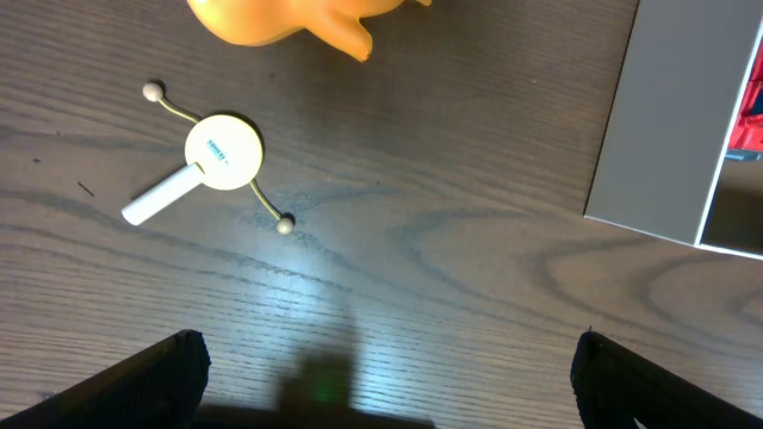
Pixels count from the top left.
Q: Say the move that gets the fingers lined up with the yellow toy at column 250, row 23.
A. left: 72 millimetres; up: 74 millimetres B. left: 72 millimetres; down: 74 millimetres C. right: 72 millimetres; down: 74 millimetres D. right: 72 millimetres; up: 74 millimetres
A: A
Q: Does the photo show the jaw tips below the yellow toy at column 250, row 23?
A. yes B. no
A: A
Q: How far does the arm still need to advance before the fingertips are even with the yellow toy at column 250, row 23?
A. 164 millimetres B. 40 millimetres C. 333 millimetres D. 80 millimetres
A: A
